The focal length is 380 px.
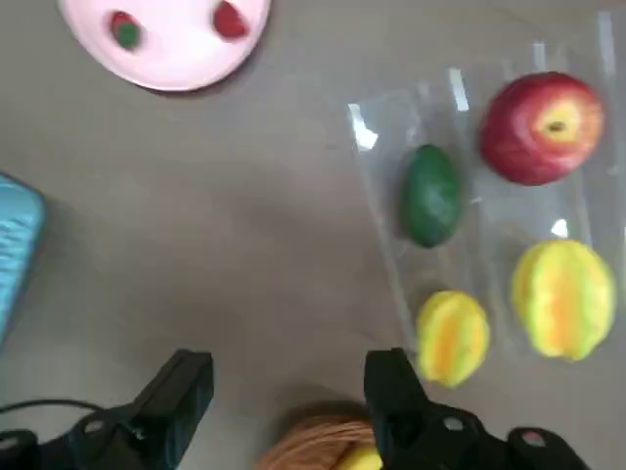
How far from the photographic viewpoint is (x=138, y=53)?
38.5cm

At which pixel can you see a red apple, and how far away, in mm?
(538,127), 257 mm

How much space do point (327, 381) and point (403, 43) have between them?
405 mm

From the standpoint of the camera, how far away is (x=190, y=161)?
41.9 centimetres

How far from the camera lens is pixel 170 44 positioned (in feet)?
1.260

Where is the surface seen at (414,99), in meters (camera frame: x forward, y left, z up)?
(0.403, -0.105, 0.149)

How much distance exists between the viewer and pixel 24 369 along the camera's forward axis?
48.3 centimetres

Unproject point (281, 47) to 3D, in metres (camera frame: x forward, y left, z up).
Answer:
(0.391, 0.036, 0.199)

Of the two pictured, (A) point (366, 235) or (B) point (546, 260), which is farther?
(A) point (366, 235)

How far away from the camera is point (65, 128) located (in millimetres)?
410

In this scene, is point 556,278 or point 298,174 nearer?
point 556,278

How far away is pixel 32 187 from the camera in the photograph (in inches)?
16.77

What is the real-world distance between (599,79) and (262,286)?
43.2 centimetres

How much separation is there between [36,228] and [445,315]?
1.497 ft

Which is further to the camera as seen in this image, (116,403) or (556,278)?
(116,403)

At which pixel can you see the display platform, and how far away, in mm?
[469, 246], 442 mm

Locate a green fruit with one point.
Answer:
[431,194]

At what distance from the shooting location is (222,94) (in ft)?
1.319

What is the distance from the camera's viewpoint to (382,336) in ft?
1.542

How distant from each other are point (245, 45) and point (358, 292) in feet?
0.968
